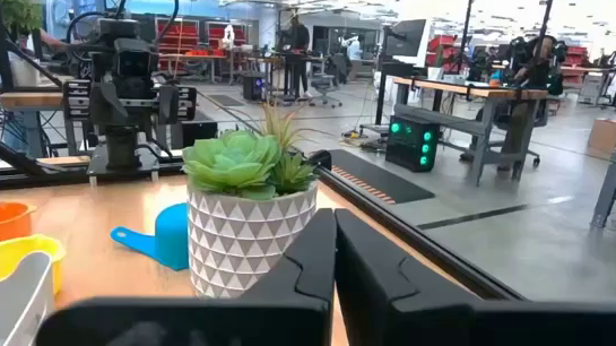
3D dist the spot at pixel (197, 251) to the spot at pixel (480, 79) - 3.89 meters.
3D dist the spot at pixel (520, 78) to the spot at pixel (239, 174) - 3.80 meters.
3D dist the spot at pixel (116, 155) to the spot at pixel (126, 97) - 0.19 meters.
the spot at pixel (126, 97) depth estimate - 0.53 meters.
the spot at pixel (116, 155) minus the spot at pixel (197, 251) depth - 0.34 meters.
